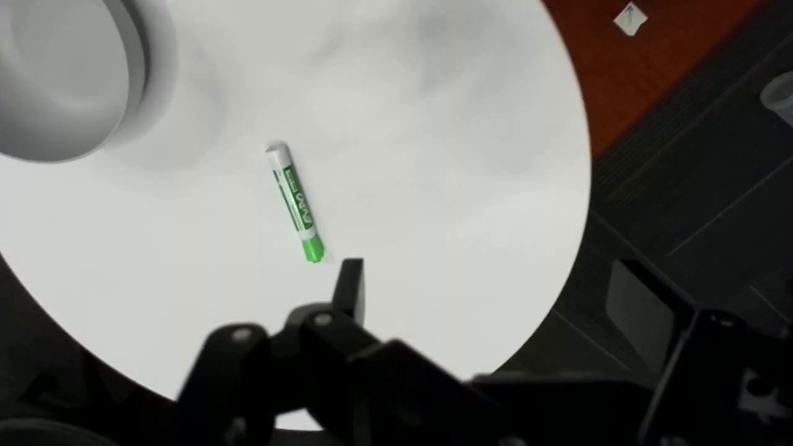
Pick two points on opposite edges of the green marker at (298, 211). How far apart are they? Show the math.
Real span: about 12.5 cm
Endpoints: (274, 142), (316, 262)
Span in the image = sqrt((316 - 274)^2 + (262 - 142)^2) = 127 px
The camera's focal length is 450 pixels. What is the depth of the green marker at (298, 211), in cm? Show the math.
Distance from the camera = focal length * real span / span in the image = 450 * 12.5 / 127 = 44.3 cm
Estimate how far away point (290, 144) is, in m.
0.422
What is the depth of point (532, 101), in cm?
39.5
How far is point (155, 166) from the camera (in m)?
0.438
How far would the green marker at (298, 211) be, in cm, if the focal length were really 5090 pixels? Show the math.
Distance from the camera = focal length * real span / span in the image = 5090 * 12.5 / 127 = 501.0 cm
